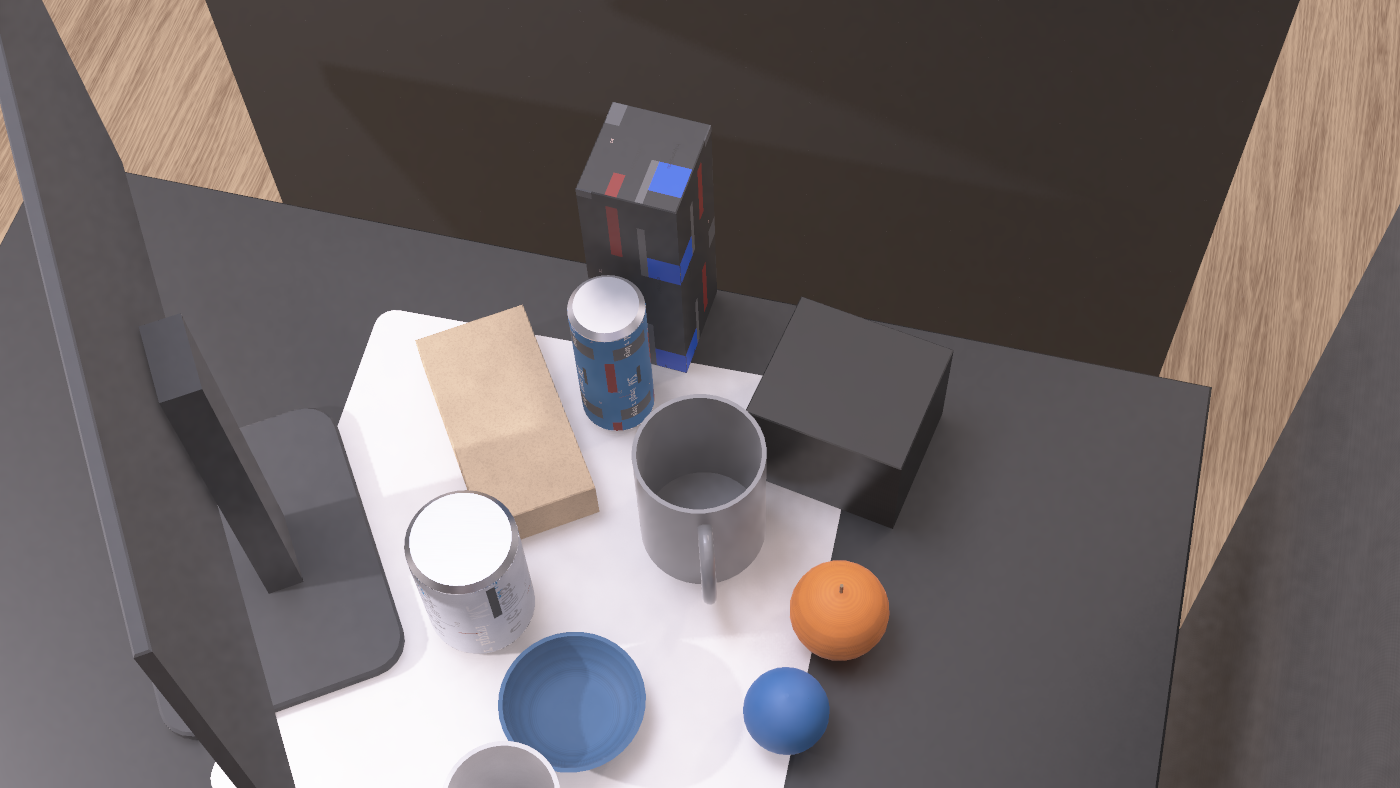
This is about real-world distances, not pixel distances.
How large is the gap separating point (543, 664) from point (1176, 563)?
1.457ft

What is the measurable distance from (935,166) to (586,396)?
1.667 feet

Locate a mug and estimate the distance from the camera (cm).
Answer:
(701, 473), 132.4 cm

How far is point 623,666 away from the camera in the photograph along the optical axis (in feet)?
4.056

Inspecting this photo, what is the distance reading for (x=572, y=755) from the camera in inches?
48.05

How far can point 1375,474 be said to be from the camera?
1059 mm

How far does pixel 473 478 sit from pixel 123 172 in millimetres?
326

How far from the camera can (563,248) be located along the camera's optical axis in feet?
6.411

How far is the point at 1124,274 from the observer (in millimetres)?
1745

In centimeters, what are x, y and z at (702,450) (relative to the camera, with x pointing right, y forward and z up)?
(0.2, 129.6, -4.0)

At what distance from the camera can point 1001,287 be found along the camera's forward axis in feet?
5.951

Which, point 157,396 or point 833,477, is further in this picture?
point 833,477

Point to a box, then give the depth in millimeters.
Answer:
[654, 222], 1209 millimeters

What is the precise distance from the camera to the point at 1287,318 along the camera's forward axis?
7.332ft

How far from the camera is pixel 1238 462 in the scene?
214.0 centimetres

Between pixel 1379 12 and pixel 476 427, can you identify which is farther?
pixel 1379 12

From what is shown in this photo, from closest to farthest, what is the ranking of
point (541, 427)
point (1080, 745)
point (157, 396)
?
point (157, 396) → point (1080, 745) → point (541, 427)

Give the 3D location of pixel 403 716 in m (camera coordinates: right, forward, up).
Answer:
(-0.200, 1.244, -0.217)

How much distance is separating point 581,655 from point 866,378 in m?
0.270
